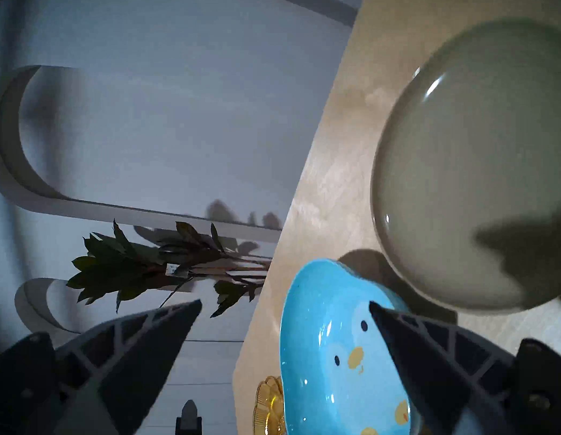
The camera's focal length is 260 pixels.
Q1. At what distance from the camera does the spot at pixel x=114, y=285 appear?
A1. 1272 mm

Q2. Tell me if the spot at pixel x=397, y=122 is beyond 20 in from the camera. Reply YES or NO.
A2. NO

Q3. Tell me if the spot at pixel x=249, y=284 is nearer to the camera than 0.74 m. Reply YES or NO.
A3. NO

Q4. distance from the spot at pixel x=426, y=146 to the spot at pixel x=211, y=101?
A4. 1433 mm

